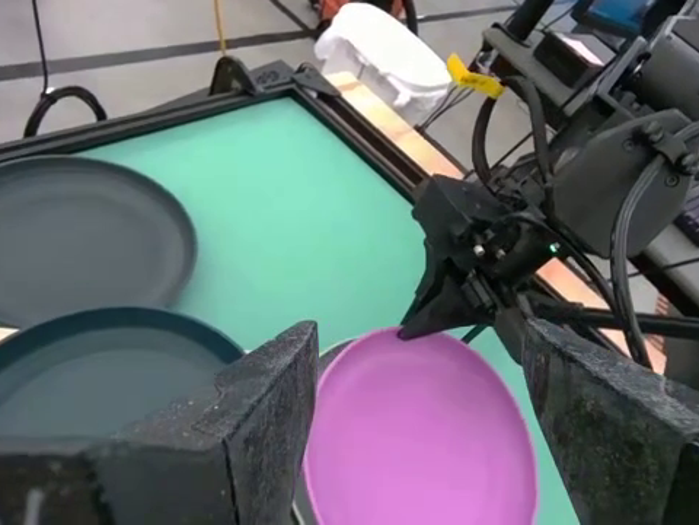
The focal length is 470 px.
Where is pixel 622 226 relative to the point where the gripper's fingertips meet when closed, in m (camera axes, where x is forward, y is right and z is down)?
(0.123, 0.123, -0.038)

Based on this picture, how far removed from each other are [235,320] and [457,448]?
23.8 centimetres

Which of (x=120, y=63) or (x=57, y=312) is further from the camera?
(x=120, y=63)

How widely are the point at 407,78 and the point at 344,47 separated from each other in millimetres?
211

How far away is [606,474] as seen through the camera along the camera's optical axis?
7.1 cm

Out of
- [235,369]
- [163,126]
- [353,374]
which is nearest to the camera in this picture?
[235,369]

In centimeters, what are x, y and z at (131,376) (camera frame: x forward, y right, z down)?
(32.4, -14.5, 7.7)

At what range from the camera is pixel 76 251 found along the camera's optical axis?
43.5 cm

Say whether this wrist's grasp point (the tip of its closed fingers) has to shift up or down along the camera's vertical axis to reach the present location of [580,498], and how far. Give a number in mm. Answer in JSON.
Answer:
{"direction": "down", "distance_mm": 22}

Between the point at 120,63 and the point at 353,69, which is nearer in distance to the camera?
the point at 353,69

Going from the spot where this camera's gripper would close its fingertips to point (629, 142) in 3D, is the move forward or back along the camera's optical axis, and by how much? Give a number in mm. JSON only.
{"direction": "forward", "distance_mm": 123}

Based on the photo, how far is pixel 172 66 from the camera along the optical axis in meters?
2.06

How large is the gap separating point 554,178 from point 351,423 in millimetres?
236

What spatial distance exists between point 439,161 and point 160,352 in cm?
57.4

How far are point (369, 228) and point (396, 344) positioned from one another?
0.25 metres

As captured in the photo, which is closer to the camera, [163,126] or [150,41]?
[163,126]

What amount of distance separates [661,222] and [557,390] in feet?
0.66

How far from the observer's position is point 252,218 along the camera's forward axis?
0.56 meters

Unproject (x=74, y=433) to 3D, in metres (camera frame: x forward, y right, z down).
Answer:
(0.292, -0.165, 0.103)

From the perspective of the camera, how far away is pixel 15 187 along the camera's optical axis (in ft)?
1.45

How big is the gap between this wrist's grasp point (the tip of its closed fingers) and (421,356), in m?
0.31

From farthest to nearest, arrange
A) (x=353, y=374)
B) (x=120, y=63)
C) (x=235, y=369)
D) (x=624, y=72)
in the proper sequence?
(x=120, y=63), (x=353, y=374), (x=624, y=72), (x=235, y=369)

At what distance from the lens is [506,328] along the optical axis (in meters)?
0.31

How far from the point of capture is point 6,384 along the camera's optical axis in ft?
0.95

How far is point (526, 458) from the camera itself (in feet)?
1.25

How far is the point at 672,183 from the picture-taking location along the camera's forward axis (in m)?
0.23

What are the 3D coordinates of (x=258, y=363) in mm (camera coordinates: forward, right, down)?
(84, -16, 18)
